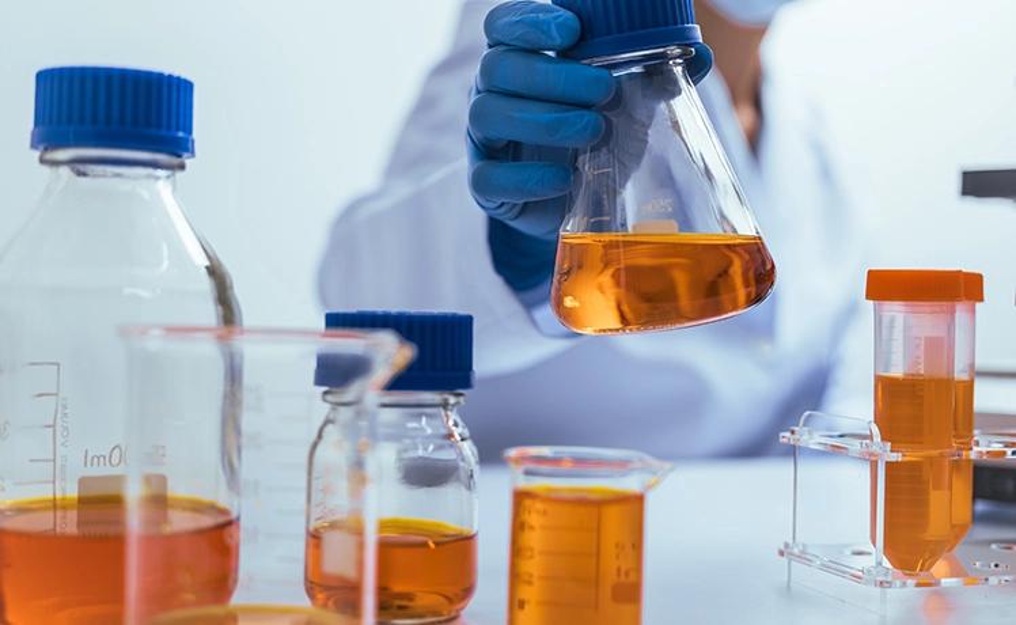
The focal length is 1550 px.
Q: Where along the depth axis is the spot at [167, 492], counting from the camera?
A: Approximately 19.1 inches.
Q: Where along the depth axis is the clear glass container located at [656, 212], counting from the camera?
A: Approximately 23.6 inches.
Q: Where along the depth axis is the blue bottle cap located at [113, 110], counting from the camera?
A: Approximately 20.3 inches.
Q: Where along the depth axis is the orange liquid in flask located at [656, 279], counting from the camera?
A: Approximately 23.4 inches.
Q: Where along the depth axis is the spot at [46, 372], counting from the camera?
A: Approximately 20.8 inches.
